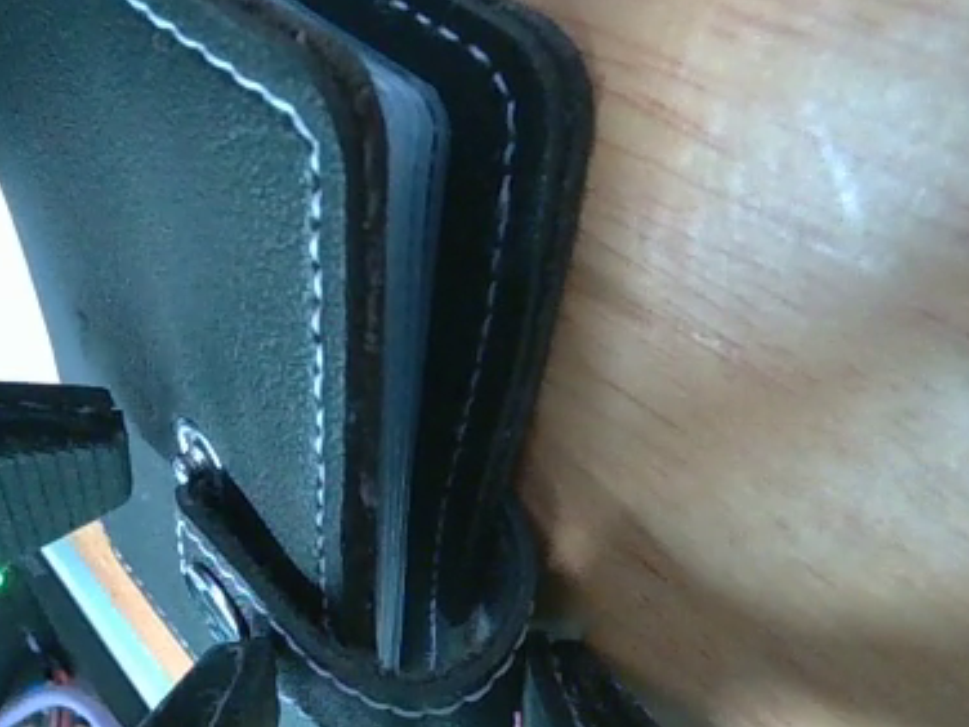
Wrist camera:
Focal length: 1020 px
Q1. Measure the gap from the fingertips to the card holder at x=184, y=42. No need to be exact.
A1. The straight-line distance between the gripper tips and the card holder at x=184, y=42 is 0.06 m.

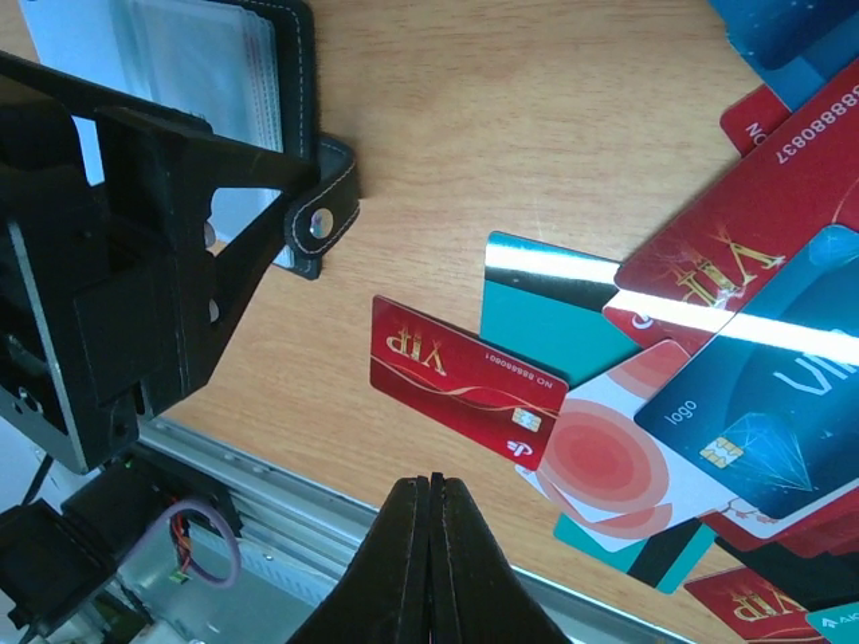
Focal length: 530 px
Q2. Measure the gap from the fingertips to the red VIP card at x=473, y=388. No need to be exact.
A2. The straight-line distance between the gripper tips and the red VIP card at x=473, y=388 is 0.12 m.

